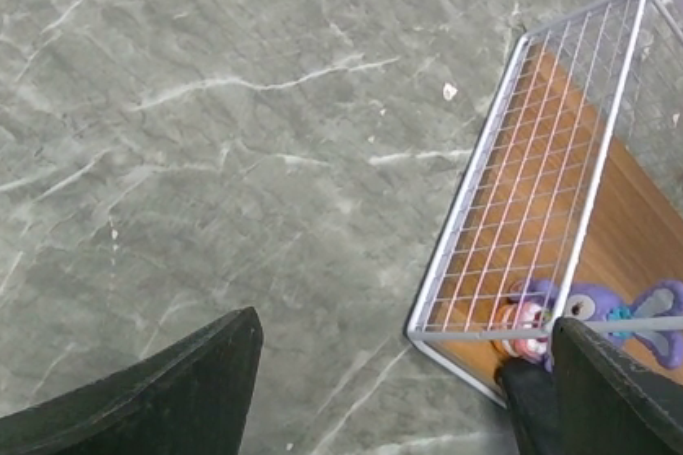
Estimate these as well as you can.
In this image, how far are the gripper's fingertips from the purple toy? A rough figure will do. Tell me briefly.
Straight-line range from the fingertips to the purple toy: 164mm.

